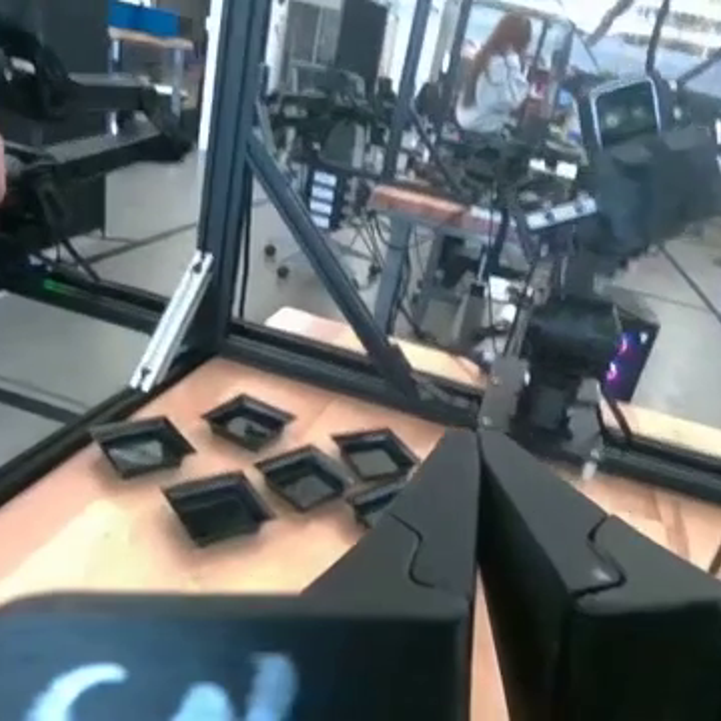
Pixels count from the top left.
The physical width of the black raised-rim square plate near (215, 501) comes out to 5.7 cm.
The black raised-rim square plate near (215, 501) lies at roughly 45.5 cm from the camera.
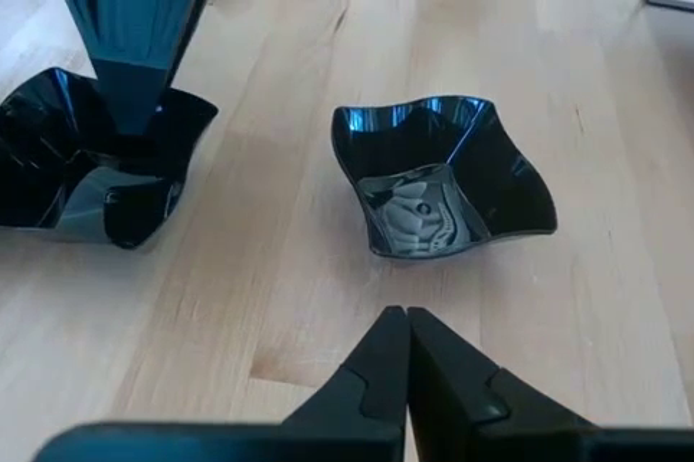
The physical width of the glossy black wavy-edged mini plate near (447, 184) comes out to 8.3 cm.
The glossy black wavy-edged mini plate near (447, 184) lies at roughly 24.4 cm from the camera.
